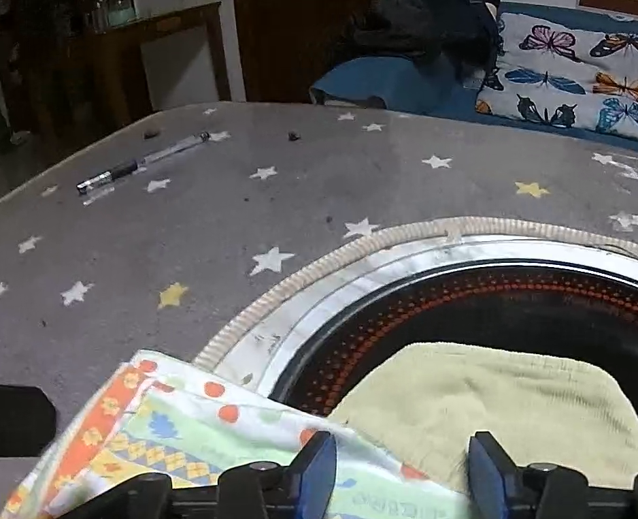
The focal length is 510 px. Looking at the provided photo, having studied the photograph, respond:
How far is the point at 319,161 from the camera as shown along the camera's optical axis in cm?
41.8

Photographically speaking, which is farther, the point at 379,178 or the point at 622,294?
the point at 379,178

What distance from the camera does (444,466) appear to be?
0.159 m

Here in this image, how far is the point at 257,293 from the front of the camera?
26.8cm

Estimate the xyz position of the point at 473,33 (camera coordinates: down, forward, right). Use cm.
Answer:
(-76.2, 150.1, 47.8)

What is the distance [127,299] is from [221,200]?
0.398ft

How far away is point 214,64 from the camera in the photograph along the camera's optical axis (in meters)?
2.633

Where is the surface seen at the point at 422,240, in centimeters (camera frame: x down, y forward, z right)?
(-1.2, 29.5, 6.0)

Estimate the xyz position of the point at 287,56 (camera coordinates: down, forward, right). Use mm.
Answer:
(-1035, 2448, -188)

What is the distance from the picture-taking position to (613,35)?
4.536ft

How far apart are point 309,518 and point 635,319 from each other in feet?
0.660

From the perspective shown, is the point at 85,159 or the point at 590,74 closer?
the point at 85,159

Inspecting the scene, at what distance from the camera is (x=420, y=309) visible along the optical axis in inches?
9.61

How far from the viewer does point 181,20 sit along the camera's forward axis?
89.66 inches

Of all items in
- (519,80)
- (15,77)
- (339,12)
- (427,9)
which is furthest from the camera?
(15,77)

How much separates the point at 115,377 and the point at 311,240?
6.00 inches

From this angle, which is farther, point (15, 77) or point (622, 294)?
point (15, 77)

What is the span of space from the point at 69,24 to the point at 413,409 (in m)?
4.103

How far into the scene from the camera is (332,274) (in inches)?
10.87

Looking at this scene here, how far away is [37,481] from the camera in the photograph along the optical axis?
0.525 feet

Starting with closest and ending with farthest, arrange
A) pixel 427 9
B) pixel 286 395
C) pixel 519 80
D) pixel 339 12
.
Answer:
pixel 286 395 → pixel 427 9 → pixel 519 80 → pixel 339 12

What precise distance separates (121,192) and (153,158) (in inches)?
2.86

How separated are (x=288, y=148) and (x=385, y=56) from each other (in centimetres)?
107.6
